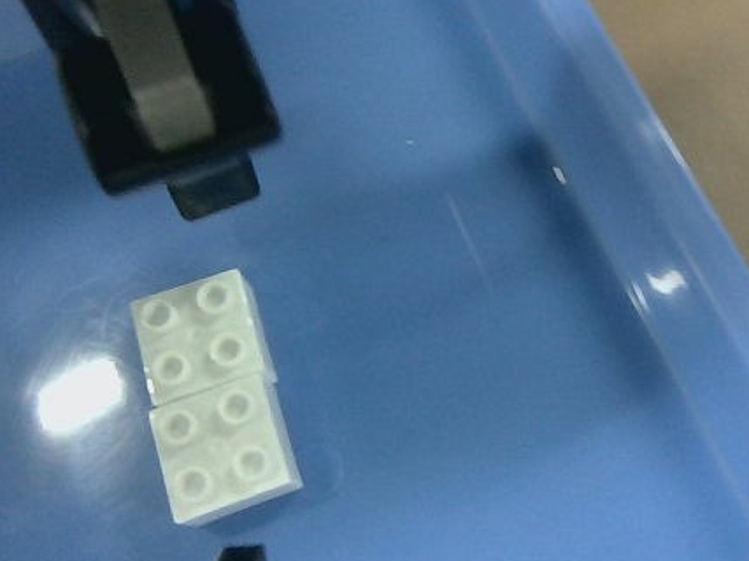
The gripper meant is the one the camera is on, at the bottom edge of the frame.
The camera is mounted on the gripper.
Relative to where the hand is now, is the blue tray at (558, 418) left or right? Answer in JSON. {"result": "right"}
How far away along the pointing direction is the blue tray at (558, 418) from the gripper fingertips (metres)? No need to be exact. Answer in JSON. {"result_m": 0.09}
